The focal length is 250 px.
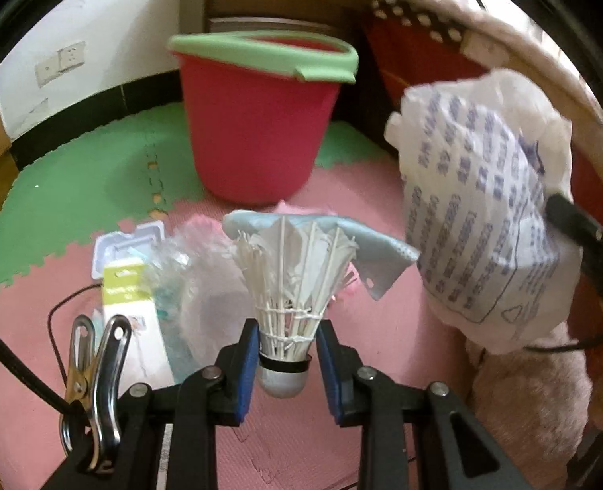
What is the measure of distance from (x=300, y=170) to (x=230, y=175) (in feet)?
0.326

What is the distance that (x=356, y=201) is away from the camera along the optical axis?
0.437 metres

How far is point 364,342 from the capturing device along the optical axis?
277 mm

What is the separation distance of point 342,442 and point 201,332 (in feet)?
0.638

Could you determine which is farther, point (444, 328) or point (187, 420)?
point (444, 328)

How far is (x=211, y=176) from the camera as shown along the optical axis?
33.5 cm

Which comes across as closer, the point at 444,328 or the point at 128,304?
the point at 128,304

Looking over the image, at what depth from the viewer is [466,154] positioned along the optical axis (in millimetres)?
87

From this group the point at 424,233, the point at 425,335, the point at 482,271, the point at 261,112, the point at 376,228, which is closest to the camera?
the point at 482,271

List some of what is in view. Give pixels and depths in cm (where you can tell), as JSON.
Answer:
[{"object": "clear plastic wrapper", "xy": [192, 286]}, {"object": "pale blue scrap", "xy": [380, 250], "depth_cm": 11.3}, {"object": "pink mat", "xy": [395, 302], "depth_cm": 32.2}, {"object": "green-labelled package", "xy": [128, 294], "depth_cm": 17.2}, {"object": "printed bag", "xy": [479, 238], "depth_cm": 9.4}, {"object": "white feather shuttlecock", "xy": [292, 286], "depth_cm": 10.2}]

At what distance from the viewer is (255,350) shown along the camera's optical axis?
3.71 inches

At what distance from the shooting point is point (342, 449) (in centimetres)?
19.5

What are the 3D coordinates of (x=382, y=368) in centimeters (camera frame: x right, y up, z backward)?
(10.2, -14.8, -25.9)

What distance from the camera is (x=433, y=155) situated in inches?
3.98

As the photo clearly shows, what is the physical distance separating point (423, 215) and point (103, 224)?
1.445ft

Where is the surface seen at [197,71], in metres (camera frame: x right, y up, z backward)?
(-0.108, 0.193, -0.199)

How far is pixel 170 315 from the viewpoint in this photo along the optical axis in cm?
18.2

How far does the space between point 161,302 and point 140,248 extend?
0.153 meters
